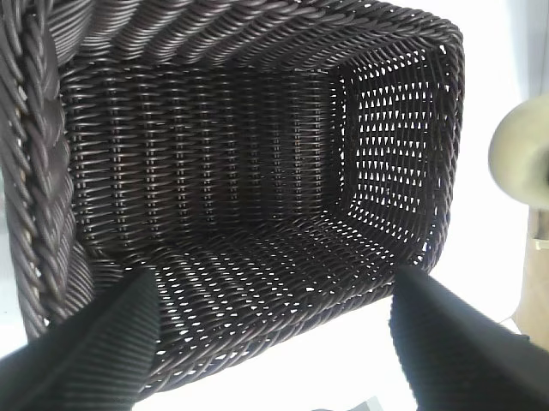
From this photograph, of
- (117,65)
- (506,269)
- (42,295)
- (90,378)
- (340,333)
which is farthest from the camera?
(506,269)

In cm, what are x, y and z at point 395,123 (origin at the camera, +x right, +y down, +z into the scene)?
(9.2, -5.6, 35.4)

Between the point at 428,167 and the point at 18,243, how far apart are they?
27.6 centimetres

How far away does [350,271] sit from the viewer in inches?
12.60

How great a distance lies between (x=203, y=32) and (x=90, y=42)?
59 millimetres

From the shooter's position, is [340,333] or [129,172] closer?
[129,172]

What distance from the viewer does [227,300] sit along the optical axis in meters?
0.265

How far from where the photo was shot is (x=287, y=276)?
11.78 inches

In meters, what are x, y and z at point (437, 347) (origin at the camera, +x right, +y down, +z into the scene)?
(0.036, 0.036, 0.103)

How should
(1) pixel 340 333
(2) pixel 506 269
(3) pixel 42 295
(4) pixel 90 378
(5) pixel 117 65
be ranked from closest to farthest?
1. (4) pixel 90 378
2. (3) pixel 42 295
3. (5) pixel 117 65
4. (1) pixel 340 333
5. (2) pixel 506 269

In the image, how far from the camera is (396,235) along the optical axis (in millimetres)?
365

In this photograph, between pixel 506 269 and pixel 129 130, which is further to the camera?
pixel 506 269

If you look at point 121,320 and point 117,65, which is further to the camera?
point 117,65

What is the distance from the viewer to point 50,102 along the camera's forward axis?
169 millimetres

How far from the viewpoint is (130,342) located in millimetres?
91

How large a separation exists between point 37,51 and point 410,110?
26.2cm

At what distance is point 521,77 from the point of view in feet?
1.975

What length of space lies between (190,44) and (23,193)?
0.132 meters

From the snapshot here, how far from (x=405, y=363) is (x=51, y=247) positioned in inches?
5.12

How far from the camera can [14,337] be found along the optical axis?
0.897 feet

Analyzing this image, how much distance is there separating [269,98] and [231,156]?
5.5cm

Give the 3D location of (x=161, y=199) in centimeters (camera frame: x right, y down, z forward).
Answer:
(-8.0, 0.4, 30.0)

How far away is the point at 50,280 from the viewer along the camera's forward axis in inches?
6.52
